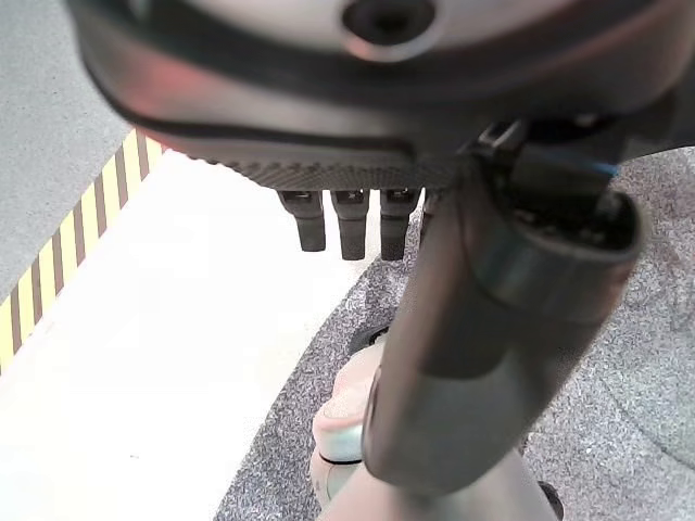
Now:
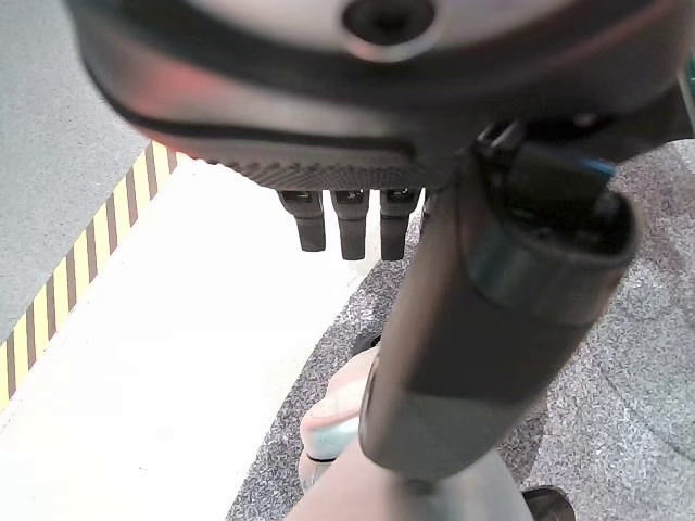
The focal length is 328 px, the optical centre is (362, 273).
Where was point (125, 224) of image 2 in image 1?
[114, 206]
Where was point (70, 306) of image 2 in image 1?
[56, 290]
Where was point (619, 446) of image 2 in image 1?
[609, 445]
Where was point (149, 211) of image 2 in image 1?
[139, 193]
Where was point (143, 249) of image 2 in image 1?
[134, 233]
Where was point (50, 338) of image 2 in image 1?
[36, 321]
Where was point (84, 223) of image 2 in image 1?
[70, 203]
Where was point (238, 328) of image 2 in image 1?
[233, 318]
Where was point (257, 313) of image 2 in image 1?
[253, 303]
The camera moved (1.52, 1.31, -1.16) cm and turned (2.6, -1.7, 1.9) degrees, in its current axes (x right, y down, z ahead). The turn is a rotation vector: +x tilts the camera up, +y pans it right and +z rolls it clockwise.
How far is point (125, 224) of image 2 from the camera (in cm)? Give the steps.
Match in image 1: (114, 206)
Lens distortion: small
With the camera's turn undone = (114, 206) rotated by (-2.6, 1.7, -1.9) degrees = (129, 230)
Parallax in y = 230 - 224 = 6 px, too small to triangulate
Depth ~ 59.2 cm
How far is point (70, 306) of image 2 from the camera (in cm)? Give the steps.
Match in image 1: (56, 290)
Lens distortion: small
With the camera's turn undone = (56, 290) rotated by (-2.6, 1.7, -1.9) degrees = (73, 314)
Parallax in y = 314 - 306 = 8 px, too small to triangulate
Depth ~ 57.8 cm
